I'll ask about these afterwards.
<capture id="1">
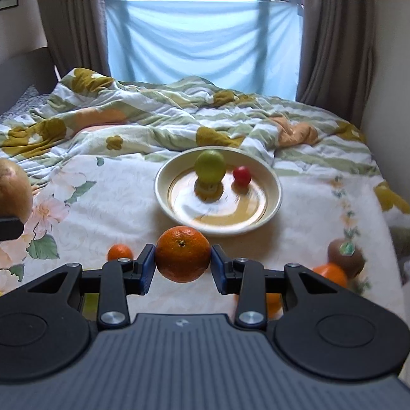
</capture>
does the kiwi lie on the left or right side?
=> Right.
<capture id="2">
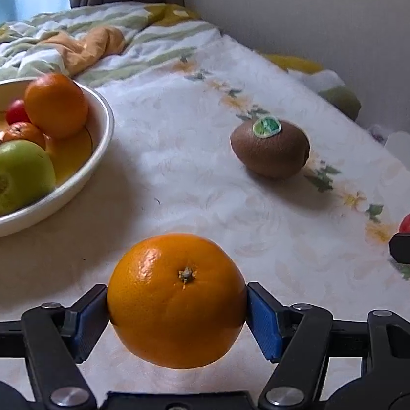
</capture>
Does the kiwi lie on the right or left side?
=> Right.
